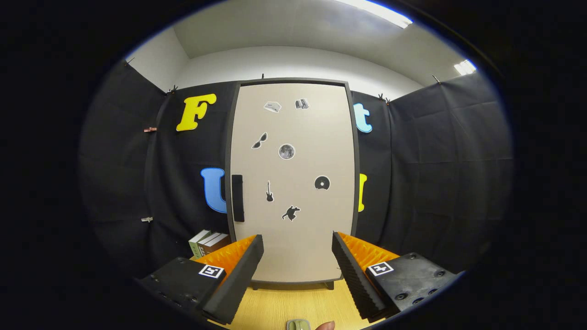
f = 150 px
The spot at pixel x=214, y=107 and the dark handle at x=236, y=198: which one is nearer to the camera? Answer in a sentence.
In this photo, of the spot at pixel x=214, y=107 and the dark handle at x=236, y=198, the one closer to the camera is the dark handle at x=236, y=198.
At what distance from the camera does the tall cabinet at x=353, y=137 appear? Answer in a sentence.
The depth of the tall cabinet at x=353, y=137 is 40.7 centimeters.
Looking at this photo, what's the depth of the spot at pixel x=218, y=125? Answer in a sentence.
Measured from the camera, the spot at pixel x=218, y=125 is 82.9 centimeters away.
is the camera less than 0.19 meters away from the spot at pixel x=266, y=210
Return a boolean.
False
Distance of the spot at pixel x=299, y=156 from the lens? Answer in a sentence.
The camera sees the spot at pixel x=299, y=156 at a depth of 39.7 centimeters.
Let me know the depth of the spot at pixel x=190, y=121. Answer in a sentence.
The range from the camera to the spot at pixel x=190, y=121 is 79.1 centimeters.
